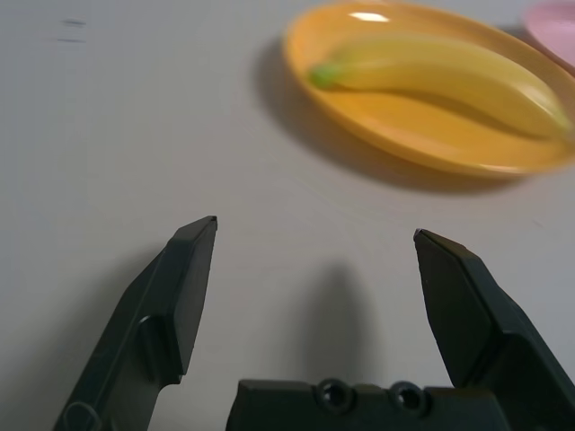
What's the range from the camera to pixel x=273, y=61? Reply in plain English.
=> That's 24.4cm.
Is it the case that pixel x=490, y=346 lies farther from the camera than pixel x=354, y=343?
=> Nope
In terms of distance from the camera, does pixel x=201, y=91 exceed pixel x=536, y=403?
=> Yep
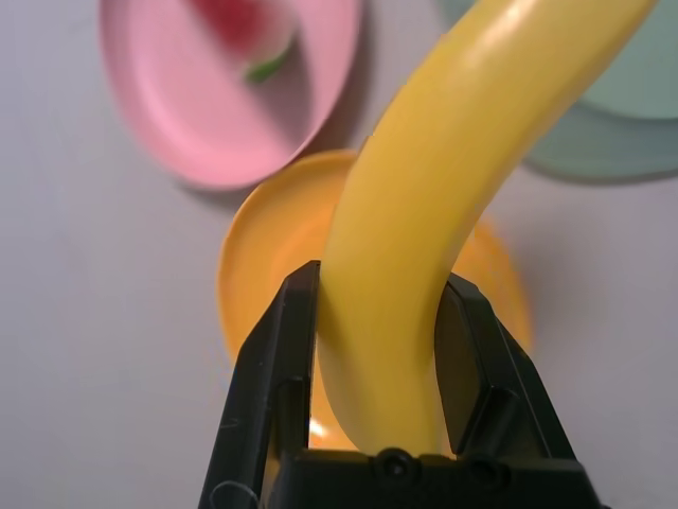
What's the range from the camera to the yellow plate @ x=260, y=266? Reply in plain English.
=> That's 28.4cm.
Is it the case that pixel x=612, y=244 lies farther from the camera than the banana @ x=424, y=234?
=> Yep
In terms of distance from the camera, does pixel x=381, y=362 exceed pixel x=182, y=168?
=> Nope
